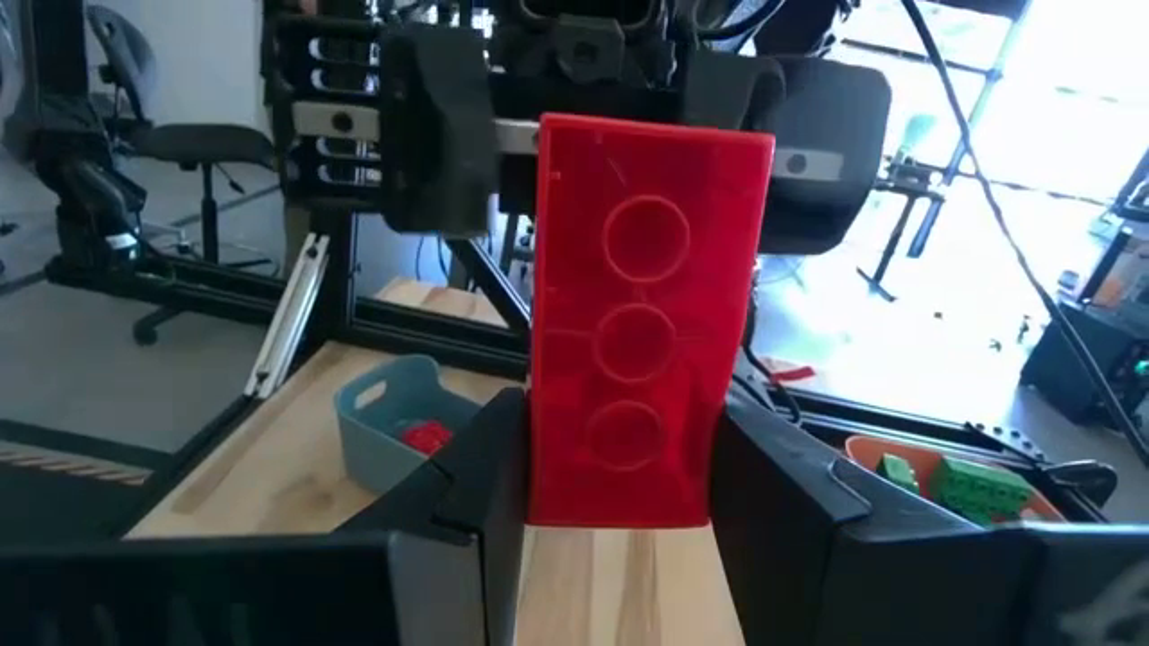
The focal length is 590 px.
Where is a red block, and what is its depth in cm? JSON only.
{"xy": [652, 189], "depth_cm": 8.3}
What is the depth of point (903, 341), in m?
3.182
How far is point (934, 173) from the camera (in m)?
3.811
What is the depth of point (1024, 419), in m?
2.590
